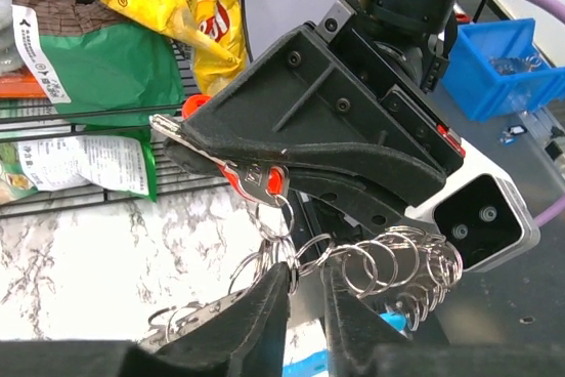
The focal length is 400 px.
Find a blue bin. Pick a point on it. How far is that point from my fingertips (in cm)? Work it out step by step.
Where the fingertips would meet: at (306, 274), depth ~ 14.9 cm
Blue bin: at (485, 93), depth ~ 72.0 cm
Ahead = object depth - fingertip depth = 72.0 - 14.9 = 57.1 cm
Right of the fingertips ~ 30.0 cm
Down from the fingertips ~ -25.4 cm
Total distance = sqrt(ahead**2 + right**2 + down**2) = sqrt(57.1**2 + 30.0**2 + (-25.4)**2) = 69.3 cm
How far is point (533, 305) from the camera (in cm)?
59.9
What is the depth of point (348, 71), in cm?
18.0
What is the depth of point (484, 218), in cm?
20.9
